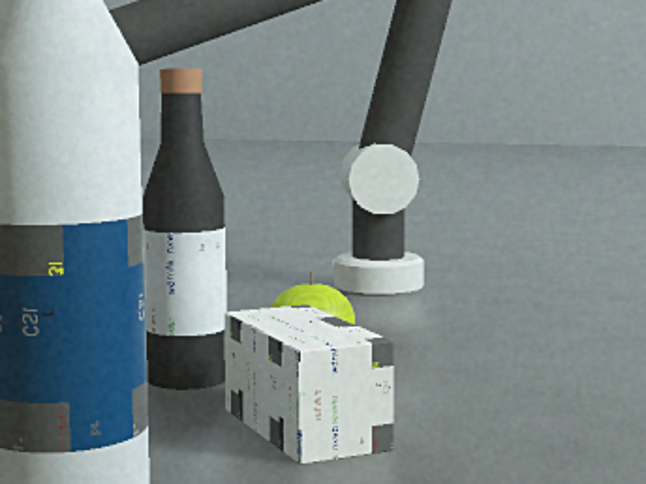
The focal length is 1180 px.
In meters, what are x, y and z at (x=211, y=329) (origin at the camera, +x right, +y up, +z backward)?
(-0.081, -0.064, -0.859)

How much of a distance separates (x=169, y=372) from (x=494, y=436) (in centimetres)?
24.7

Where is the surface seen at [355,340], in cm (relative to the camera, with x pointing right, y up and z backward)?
(2.0, -5.9, -70.8)

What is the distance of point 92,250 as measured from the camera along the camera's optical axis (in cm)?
58.1

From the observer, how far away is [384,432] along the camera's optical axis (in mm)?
712

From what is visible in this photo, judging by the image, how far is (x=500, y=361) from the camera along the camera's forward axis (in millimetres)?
940

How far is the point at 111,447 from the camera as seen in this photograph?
60.0 centimetres

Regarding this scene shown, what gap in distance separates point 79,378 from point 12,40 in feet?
0.55

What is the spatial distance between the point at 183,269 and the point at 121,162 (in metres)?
0.26

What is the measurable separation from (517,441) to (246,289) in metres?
0.56

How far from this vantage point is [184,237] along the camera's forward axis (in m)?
0.84

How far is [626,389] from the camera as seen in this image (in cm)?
85.6

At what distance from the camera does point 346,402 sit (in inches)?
27.51

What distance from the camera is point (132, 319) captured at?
60.6 centimetres
